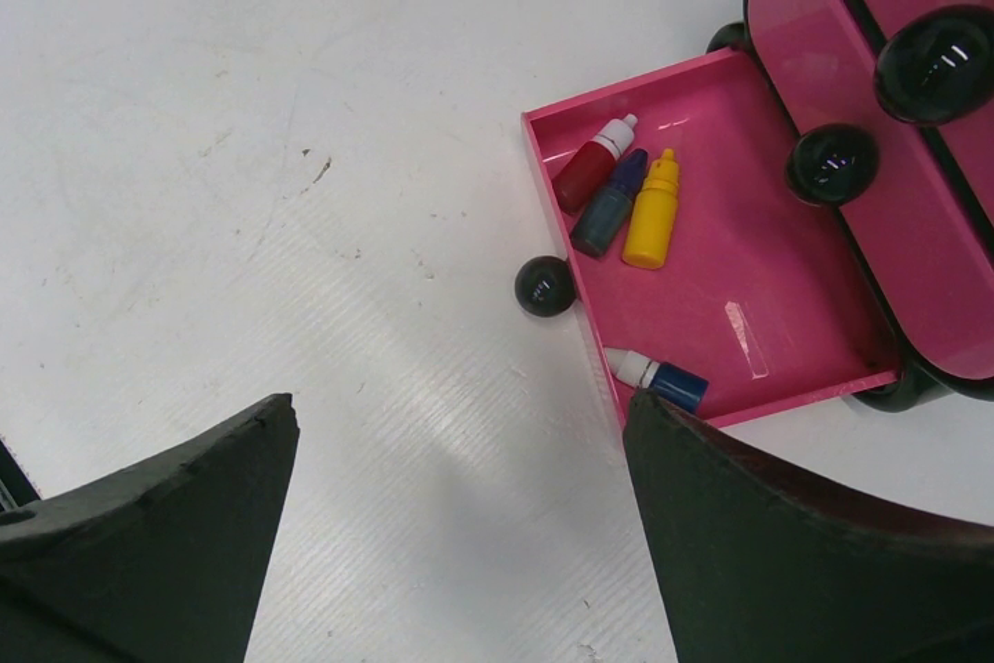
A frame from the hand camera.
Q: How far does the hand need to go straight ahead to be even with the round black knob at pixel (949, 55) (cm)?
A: 7.6
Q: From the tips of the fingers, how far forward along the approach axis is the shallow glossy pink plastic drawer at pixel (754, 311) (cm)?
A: 11.5
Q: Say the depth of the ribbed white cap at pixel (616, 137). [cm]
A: 30.1
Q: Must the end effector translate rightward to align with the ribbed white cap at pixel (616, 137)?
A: yes
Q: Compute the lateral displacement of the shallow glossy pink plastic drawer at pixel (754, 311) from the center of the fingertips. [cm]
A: right 14.4
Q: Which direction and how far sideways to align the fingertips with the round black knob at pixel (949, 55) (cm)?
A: right 13.0
